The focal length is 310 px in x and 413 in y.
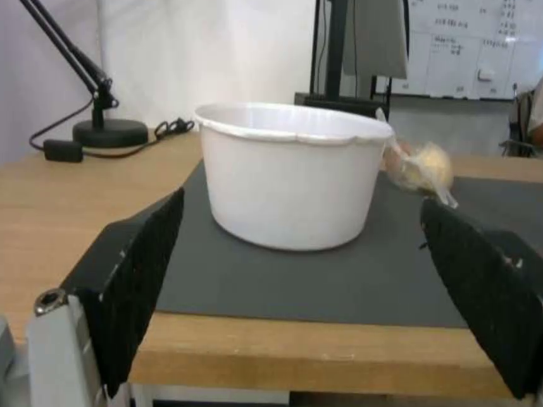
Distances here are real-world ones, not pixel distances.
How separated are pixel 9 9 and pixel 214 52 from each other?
482mm

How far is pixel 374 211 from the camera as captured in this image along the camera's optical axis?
0.42m

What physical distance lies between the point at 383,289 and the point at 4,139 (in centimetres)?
98.3

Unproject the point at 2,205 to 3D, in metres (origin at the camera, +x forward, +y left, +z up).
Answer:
(0.359, 0.313, -0.002)

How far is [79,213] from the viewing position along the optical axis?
355 millimetres

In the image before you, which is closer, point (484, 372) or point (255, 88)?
point (484, 372)

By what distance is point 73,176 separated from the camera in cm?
46.2

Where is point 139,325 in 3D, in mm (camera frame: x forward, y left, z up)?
(96, 41, -29)

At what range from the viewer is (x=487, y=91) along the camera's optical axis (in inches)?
112.03

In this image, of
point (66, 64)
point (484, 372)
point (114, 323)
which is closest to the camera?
point (114, 323)

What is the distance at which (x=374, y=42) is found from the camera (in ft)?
5.98

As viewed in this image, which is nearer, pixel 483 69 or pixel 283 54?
pixel 283 54

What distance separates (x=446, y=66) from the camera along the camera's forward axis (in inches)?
109.35

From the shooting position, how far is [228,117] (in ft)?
1.42

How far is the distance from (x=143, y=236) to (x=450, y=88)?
10.880ft

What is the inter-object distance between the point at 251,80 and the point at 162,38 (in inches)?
9.40

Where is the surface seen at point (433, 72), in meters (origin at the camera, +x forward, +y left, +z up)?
(2.786, -1.486, 0.900)

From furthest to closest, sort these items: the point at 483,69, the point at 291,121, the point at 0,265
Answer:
the point at 483,69
the point at 291,121
the point at 0,265

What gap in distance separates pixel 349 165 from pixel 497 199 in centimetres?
37.0

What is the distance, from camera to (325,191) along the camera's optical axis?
0.28 m

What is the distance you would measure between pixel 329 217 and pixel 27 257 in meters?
0.28

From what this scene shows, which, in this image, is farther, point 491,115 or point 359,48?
point 491,115

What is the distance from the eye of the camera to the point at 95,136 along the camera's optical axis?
600mm
